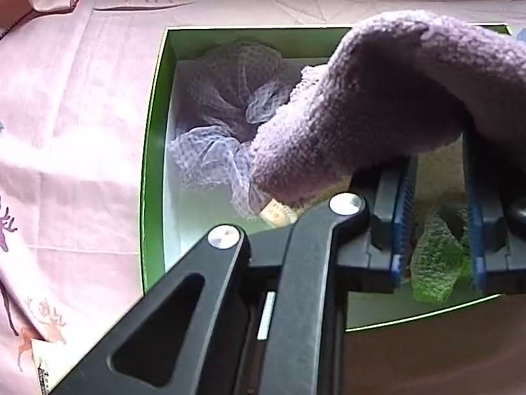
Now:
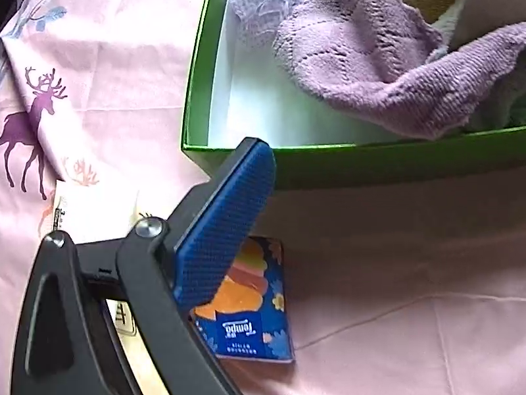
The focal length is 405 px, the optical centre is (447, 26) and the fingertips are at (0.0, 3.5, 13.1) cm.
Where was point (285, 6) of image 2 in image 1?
[229, 156]
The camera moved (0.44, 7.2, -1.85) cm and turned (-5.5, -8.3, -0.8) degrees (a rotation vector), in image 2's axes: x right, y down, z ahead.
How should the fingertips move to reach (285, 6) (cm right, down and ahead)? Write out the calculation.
Match in image 1: (229, 156)
Lens distortion: too large to triangulate
Depth: about 25.2 cm
Right of the camera: about -10.7 cm
Down from the camera: about -1.3 cm
From the fingertips = (right, down, depth) - fingertips = (-10.7, -1.3, 25.2) - (0.0, 3.5, 13.1) = (-10.7, -4.8, 12.1) cm
Would closing now pinch that exact spot? no
